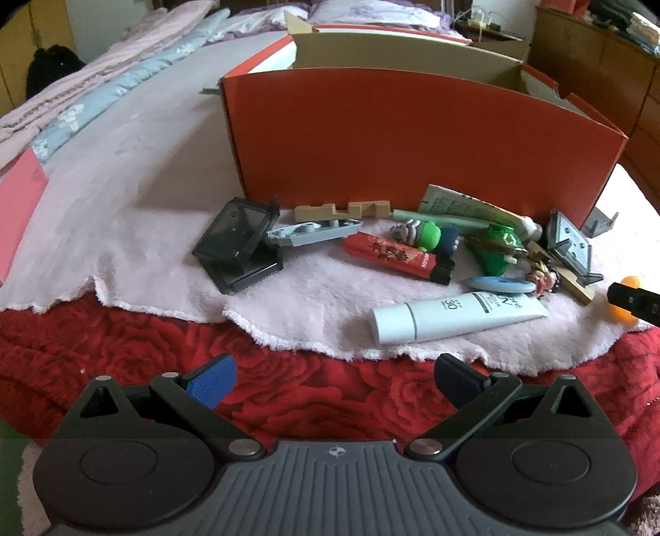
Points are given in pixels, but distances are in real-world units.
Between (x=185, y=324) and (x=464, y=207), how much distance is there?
23.5 centimetres

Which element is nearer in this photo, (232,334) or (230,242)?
(232,334)

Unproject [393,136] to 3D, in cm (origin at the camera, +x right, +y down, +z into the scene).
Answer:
(4.0, -10.5, 20.0)

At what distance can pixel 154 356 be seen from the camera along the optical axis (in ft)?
0.607

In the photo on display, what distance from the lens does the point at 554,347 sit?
179 millimetres

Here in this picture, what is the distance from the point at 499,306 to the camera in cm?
19.2

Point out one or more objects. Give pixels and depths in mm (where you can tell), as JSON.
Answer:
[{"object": "dark clear case", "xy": [234, 243]}, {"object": "white tube", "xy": [457, 316], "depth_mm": 186}, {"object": "red rose-patterned cover", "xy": [289, 396], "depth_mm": 172}, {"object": "blue ring", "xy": [501, 285]}, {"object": "green toy", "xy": [494, 245], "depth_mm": 206}, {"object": "red lighter", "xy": [392, 256], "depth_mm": 224}]

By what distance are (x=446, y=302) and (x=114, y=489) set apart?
0.641ft

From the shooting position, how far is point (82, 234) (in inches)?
10.55

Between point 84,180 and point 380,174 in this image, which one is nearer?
point 380,174

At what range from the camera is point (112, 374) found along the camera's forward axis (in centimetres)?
17.5

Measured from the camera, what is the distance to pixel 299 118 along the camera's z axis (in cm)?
19.3

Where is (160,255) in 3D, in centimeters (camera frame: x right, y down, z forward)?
(-15.4, -2.4, 23.8)

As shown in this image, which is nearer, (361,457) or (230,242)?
(361,457)

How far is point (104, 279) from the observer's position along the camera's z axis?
0.729 feet

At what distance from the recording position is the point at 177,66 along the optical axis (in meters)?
0.823

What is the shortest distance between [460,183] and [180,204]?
10.43 inches
